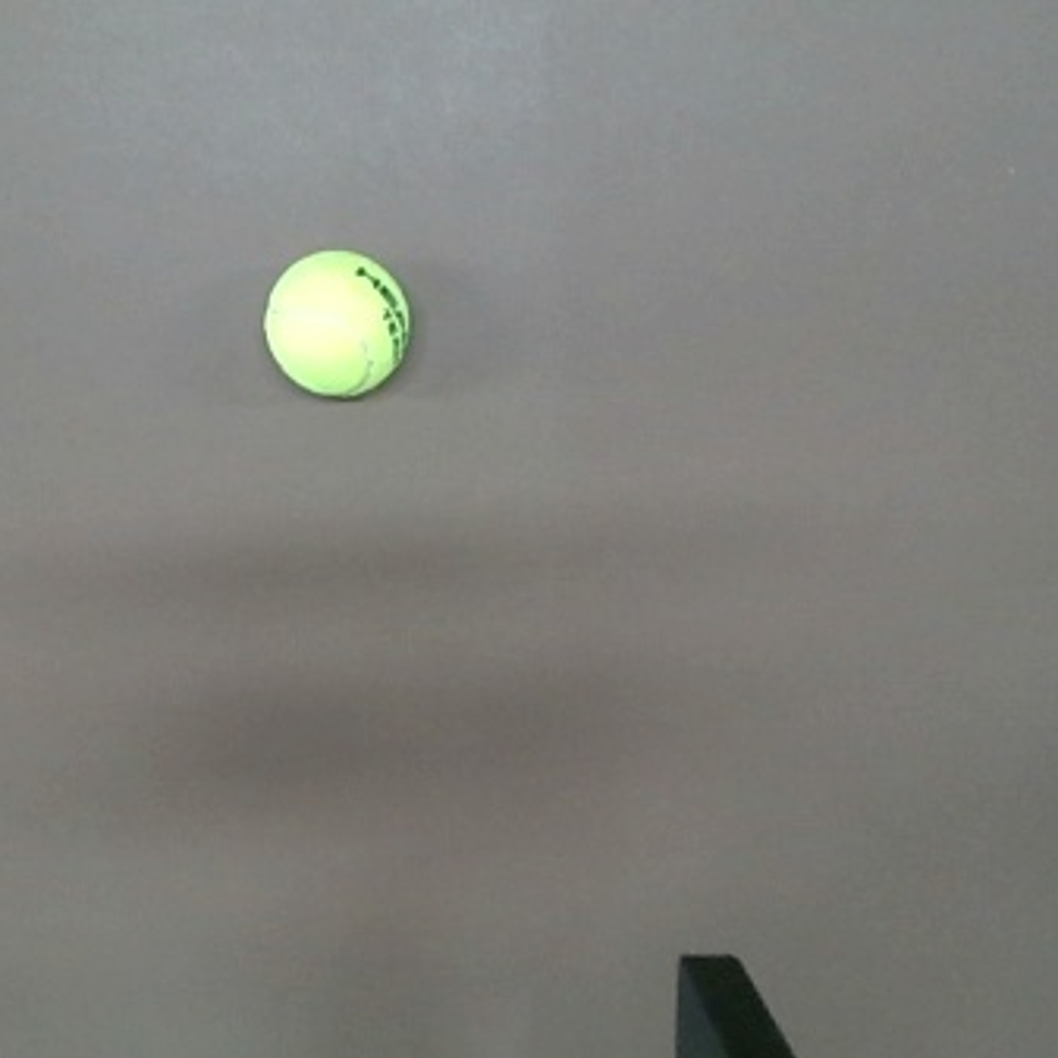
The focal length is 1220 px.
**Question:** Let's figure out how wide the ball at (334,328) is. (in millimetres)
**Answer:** 67 mm, roughly.

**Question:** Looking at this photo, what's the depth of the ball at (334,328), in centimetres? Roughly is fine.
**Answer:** The camera is 54 cm from the ball at (334,328).

